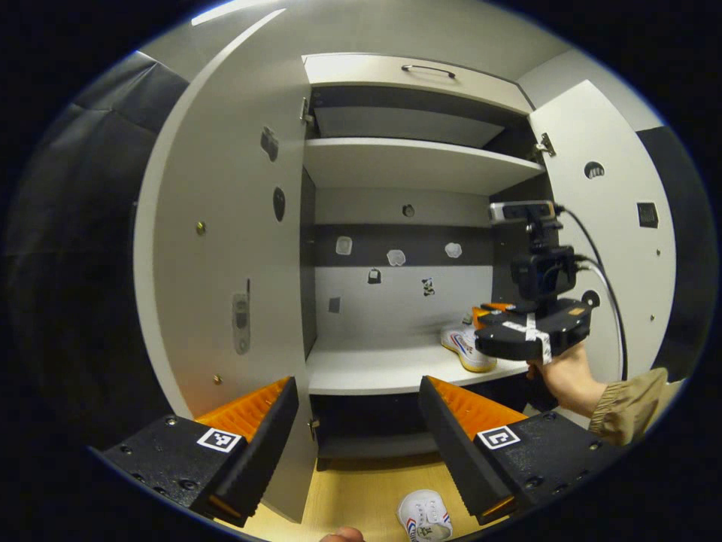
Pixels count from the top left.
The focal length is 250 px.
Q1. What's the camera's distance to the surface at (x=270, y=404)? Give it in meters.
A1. 0.105 m.

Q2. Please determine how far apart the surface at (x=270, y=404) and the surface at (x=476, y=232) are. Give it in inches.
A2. 24.5 in.

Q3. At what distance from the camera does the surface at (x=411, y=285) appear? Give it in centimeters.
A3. 58.4 cm.

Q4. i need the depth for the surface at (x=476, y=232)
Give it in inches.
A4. 22.7 in.

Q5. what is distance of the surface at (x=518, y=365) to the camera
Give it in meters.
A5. 0.362 m.

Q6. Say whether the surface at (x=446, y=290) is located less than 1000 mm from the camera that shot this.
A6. Yes.

